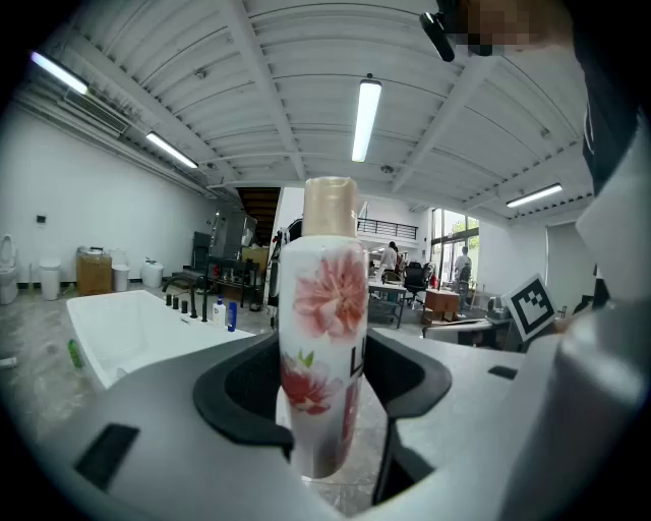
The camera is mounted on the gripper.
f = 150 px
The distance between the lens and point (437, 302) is 8.8 ft.
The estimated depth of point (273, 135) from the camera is 6.6 ft.
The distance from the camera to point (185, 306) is 2.7 ft.
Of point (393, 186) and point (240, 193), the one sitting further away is point (240, 193).
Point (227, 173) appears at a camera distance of 9.5 ft.
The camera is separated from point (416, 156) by 6.1 ft.
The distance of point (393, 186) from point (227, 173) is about 12.1 ft.
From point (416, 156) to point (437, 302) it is 9.0 ft.
